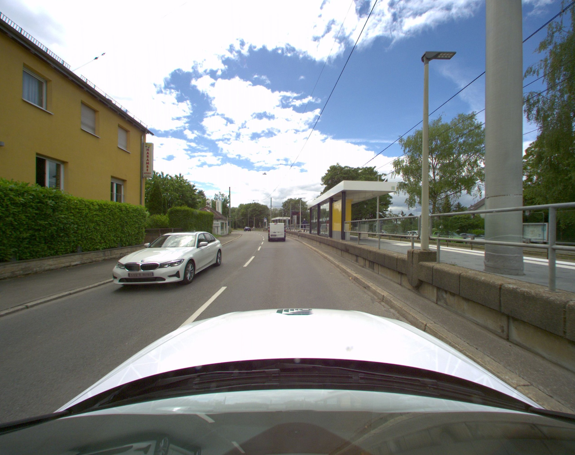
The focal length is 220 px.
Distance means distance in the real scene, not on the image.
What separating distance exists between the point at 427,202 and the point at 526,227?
15574mm

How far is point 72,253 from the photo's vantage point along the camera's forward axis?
8.11 m

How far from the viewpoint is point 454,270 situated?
3262 mm

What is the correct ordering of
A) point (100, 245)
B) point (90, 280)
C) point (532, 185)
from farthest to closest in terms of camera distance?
1. point (532, 185)
2. point (100, 245)
3. point (90, 280)

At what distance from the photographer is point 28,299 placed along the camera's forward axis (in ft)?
15.7

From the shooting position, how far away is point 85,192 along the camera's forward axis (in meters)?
11.4

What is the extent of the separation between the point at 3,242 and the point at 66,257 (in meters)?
1.76

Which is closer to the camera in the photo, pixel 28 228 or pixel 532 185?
pixel 28 228

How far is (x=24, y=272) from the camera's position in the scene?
21.4ft

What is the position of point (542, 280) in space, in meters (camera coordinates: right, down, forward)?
(3.15, 0.65, 2.63)

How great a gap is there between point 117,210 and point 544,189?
2179 cm

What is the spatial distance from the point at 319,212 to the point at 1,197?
565 inches

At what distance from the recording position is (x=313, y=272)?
739cm

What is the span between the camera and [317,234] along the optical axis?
16.5 m

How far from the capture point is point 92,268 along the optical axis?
26.0 feet

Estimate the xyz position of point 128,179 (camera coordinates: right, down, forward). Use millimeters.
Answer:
(-10533, -3162, 14616)

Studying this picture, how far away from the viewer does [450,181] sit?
21970 mm

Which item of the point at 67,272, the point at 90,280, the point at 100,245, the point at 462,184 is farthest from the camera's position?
the point at 462,184

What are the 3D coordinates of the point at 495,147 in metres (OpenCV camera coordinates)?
(3.03, -1.15, 3.11)

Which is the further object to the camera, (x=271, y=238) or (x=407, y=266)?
(x=271, y=238)

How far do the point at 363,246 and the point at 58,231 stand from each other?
10.2 m

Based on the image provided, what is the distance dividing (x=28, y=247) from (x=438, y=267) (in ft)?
35.1

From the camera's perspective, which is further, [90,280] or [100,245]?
[100,245]
